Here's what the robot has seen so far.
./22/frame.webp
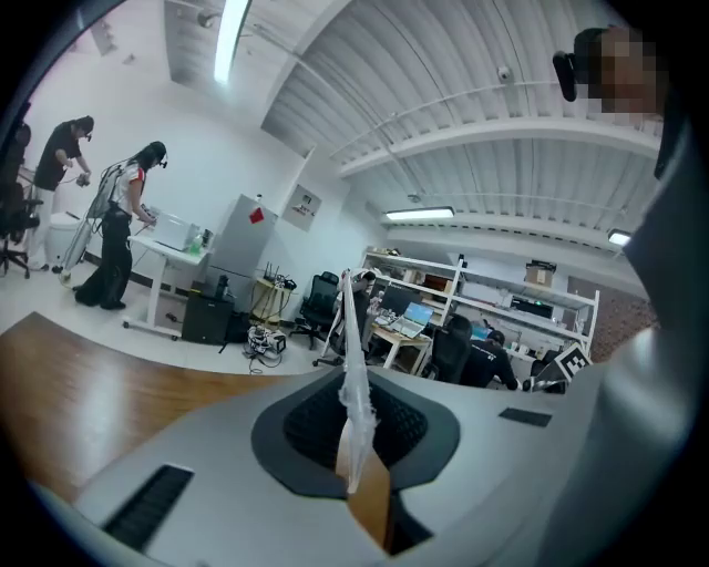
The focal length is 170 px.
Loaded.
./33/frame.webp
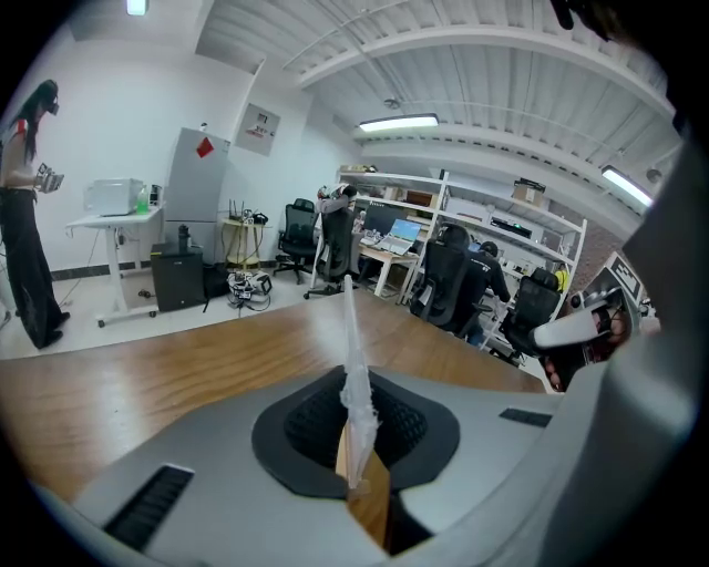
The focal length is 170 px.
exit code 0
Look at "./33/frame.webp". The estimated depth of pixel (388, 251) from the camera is 1.79 m.
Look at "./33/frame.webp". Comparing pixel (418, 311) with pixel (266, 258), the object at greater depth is pixel (266, 258).
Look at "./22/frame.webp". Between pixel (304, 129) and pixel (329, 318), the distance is 2.99 m.
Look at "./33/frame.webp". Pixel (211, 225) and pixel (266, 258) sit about 1.08 m from each other.
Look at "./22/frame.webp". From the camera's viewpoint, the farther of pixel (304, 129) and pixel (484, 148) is pixel (304, 129).
